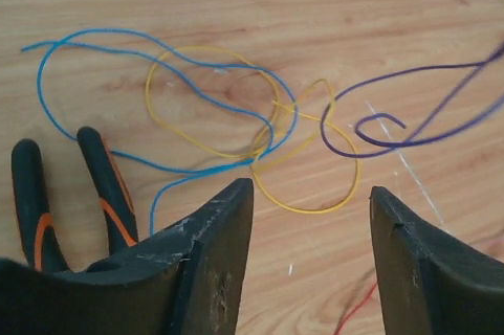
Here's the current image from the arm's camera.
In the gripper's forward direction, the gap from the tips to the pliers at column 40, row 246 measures 1.3 cm.
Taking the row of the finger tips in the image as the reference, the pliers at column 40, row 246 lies below it.
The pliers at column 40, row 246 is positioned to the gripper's left.
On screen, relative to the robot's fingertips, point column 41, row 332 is lower.
